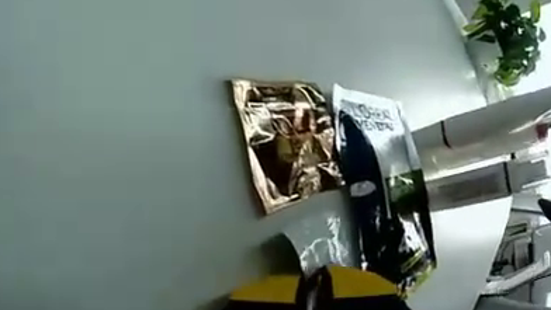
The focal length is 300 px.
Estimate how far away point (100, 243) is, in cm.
7.2
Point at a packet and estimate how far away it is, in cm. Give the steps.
Pixel: (286, 118)
Edges: (276, 83), (303, 198)
Span in the image = sqrt((303 - 276)^2 + (198 - 83)^2) = 118 px
Real span ≈ 5.9 cm
Depth = focal length * real span / span in the image = 300 * 5.9 / 118 = 15.0 cm
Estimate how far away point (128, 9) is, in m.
0.099
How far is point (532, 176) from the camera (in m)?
0.186
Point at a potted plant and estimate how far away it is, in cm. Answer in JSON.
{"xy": [501, 25], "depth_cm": 85.4}
